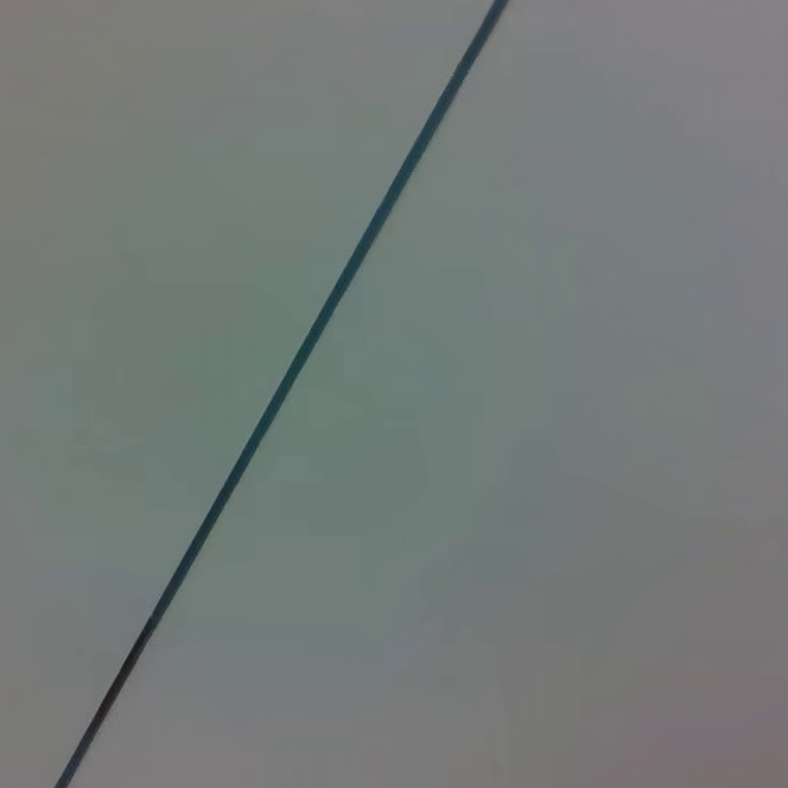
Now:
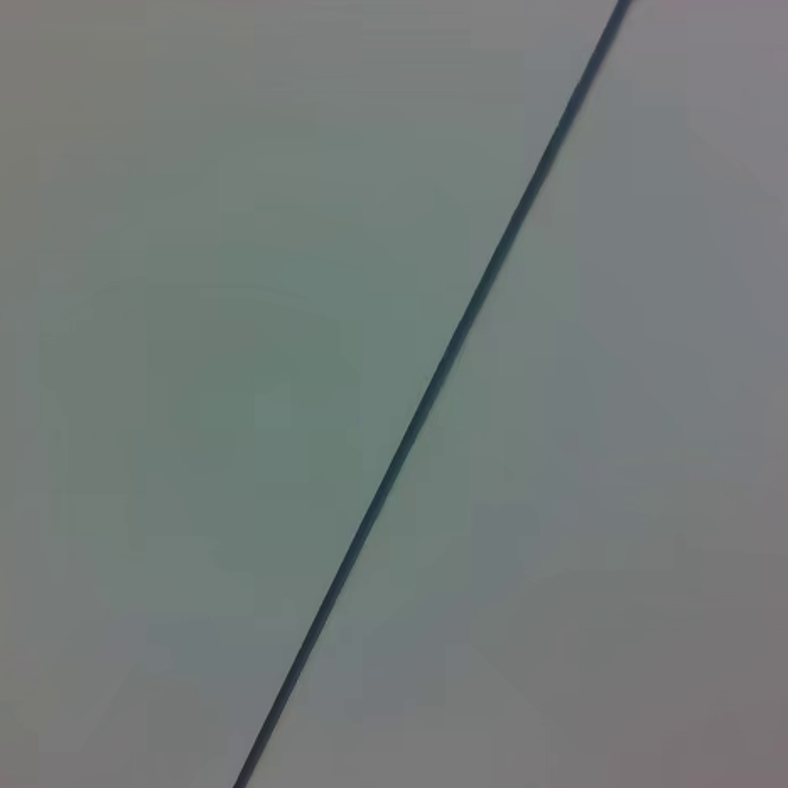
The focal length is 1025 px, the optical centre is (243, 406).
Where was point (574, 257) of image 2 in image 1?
[518, 107]
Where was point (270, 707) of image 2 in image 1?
[194, 538]
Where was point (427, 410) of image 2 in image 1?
[365, 253]
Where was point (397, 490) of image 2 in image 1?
[330, 330]
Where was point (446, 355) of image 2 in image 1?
[387, 198]
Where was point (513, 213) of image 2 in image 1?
[463, 58]
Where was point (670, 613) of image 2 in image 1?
[581, 465]
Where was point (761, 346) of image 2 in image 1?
[688, 209]
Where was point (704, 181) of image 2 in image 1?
[648, 40]
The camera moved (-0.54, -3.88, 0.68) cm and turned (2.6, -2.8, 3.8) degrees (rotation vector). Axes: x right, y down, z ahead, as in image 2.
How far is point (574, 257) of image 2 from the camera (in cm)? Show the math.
Match in image 1: (518, 107)
Lens distortion: small
With the camera's turn undone = (518, 107) rotated by (-2.6, 2.8, -3.8) degrees = (550, 134)
Shift in y = 134 - 257 = -123 px
Pixels from centre = 134 - 406 = -272 px
Depth = (focal length * move down - pixels from centre * move ahead) / shift = (1025 * (-3.88) - (-272) * 0.68) / (-123) = (-3977 - (-184.96)) / (-123) = -3792.04 / (-123) = 30.8 cm
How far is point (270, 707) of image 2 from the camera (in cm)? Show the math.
Match in image 1: (194, 538)
Lens distortion: small
With the camera's turn undone = (194, 538) rotated by (-2.6, 2.8, -3.8) degrees = (254, 587)
Shift in y = 587 - 707 = -120 px
Pixels from centre = 587 - 406 = 181 px
Depth = (focal length * move down - pixels from centre * move ahead) / shift = (1025 * (-3.88) - 181 * 0.68) / (-120) = (-3977 - 123.08) / (-120) = -4100.08 / (-120) = 34.2 cm
